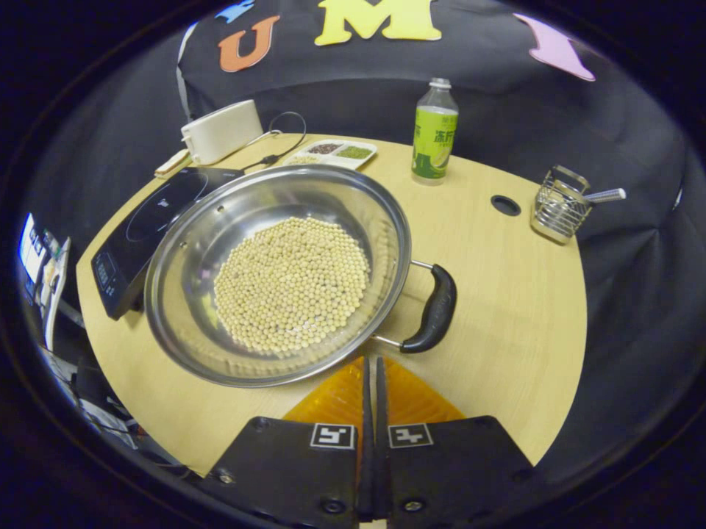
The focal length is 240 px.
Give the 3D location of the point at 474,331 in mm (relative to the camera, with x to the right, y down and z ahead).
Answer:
(120, 75, 203)

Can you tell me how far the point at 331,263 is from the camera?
0.246 m

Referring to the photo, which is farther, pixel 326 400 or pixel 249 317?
pixel 249 317

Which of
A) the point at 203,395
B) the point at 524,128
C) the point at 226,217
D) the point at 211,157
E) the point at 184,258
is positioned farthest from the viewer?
the point at 211,157

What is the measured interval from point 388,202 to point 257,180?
0.546 ft

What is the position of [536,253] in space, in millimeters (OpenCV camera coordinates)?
(257, -19, 259)

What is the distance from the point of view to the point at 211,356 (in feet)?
0.514

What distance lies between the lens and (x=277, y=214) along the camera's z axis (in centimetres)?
27.9

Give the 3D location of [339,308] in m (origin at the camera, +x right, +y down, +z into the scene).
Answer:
(-0.013, 0.046, 0.215)

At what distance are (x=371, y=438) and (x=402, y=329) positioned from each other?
156 mm

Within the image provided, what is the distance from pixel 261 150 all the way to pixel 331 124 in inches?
9.25

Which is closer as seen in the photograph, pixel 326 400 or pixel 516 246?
pixel 326 400

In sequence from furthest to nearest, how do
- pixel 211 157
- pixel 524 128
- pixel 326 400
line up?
pixel 211 157 > pixel 524 128 > pixel 326 400

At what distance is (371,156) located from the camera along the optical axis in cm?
42.3

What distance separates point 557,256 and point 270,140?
0.746 meters

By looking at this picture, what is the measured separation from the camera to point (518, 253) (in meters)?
0.262

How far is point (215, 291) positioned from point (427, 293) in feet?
0.770

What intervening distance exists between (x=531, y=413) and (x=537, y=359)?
0.067 m

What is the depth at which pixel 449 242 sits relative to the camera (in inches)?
11.13

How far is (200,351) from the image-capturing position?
15.7 centimetres

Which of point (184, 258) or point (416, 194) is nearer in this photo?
point (184, 258)

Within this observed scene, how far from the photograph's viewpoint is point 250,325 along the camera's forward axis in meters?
0.209

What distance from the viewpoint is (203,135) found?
1.388ft
